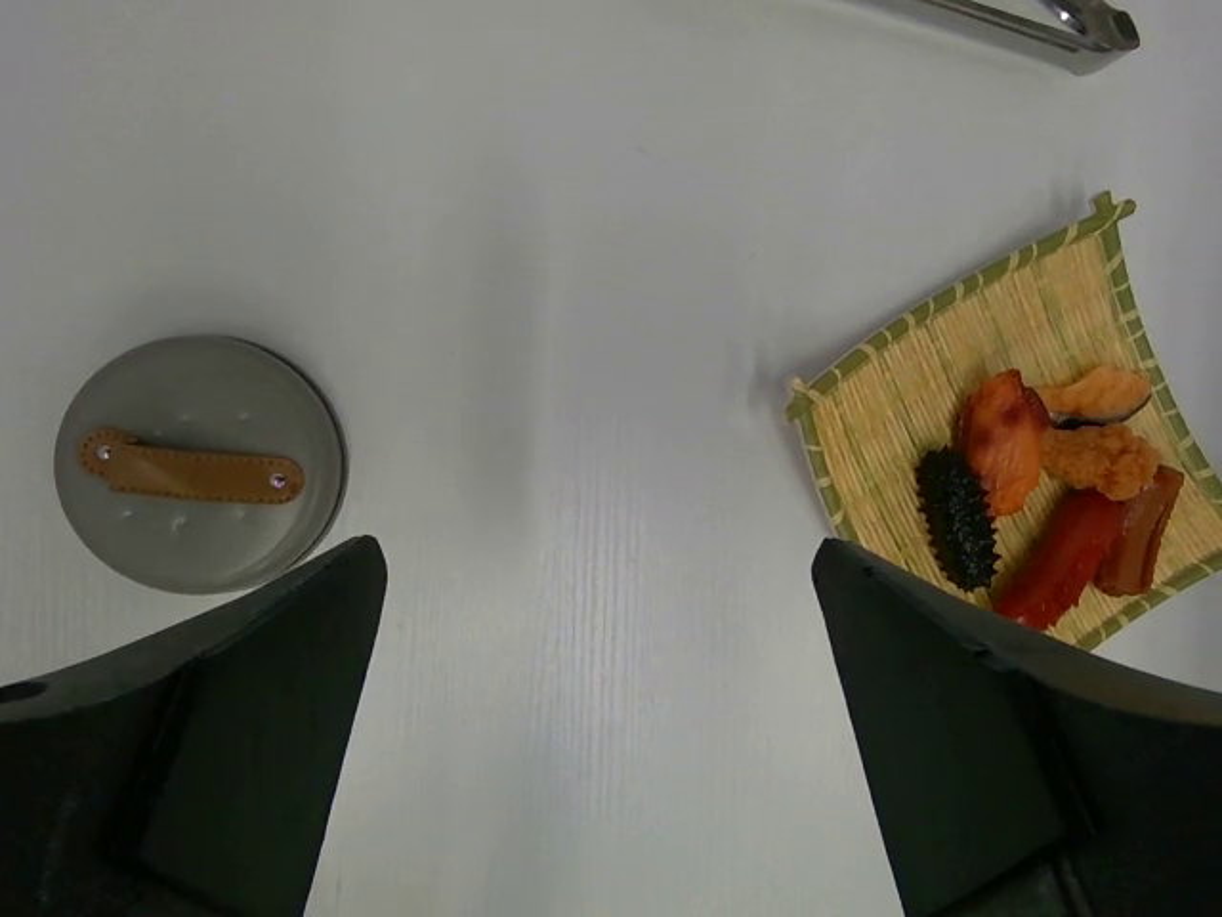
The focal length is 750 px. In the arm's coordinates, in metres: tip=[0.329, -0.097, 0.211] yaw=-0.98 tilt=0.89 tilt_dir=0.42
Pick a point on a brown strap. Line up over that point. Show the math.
Brown strap: pixel (128, 467)
Spot straight below the gripper: (516, 510)
Error right in the image: about -0.153 m
Error up in the image: about 0.018 m
Image right, in the arm's axes = (cos(yaw), sin(yaw)) = (cos(-0.98), sin(-0.98)) = (0.557, -0.830)
Image up, in the arm's axes = (-sin(yaw), cos(yaw)) = (0.830, 0.557)
Move = error right * image right + error up * image up = -0.153 * (0.557, -0.830) + 0.018 * (0.830, 0.557) = (-0.070, 0.137) m
Goal = tip + move = (0.329, -0.097) + (-0.070, 0.137) = (0.259, 0.040) m
Distance to move = sqrt((-0.070)^2 + 0.137^2) = 0.154 m
Already lined up (within 0.02 m)? 0.154 >= 0.02, so no
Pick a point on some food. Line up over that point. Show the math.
Food: pixel (951, 495)
Spot straight below the gripper: (516, 510)
Error right in the image: about 0.211 m
Error up in the image: about 0.009 m
Image right, in the arm's axes = (cos(yaw), sin(yaw)) = (cos(-0.98), sin(-0.98)) = (0.557, -0.830)
Image up, in the arm's axes = (-sin(yaw), cos(yaw)) = (0.830, 0.557)
Move = error right * image right + error up * image up = 0.211 * (0.557, -0.830) + 0.009 * (0.830, 0.557) = (0.125, -0.170) m
Goal = tip + move = (0.329, -0.097) + (0.125, -0.170) = (0.454, -0.267) m
Distance to move = sqrt(0.125^2 + (-0.170)^2) = 0.211 m
Already lined up (within 0.02 m)? 0.211 >= 0.02, so no
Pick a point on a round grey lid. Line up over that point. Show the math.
Round grey lid: pixel (180, 392)
Spot straight below the gripper: (516, 510)
Error right in the image: about -0.136 m
Error up in the image: about 0.048 m
Image right, in the arm's axes = (cos(yaw), sin(yaw)) = (cos(-0.98), sin(-0.98)) = (0.557, -0.830)
Image up, in the arm's axes = (-sin(yaw), cos(yaw)) = (0.830, 0.557)
Move = error right * image right + error up * image up = -0.136 * (0.557, -0.830) + 0.048 * (0.830, 0.557) = (-0.036, 0.140) m
Goal = tip + move = (0.329, -0.097) + (-0.036, 0.140) = (0.293, 0.043) m
Distance to move = sqrt((-0.036)^2 + 0.140^2) = 0.145 m
Already lined up (within 0.02 m)? 0.145 >= 0.02, so no
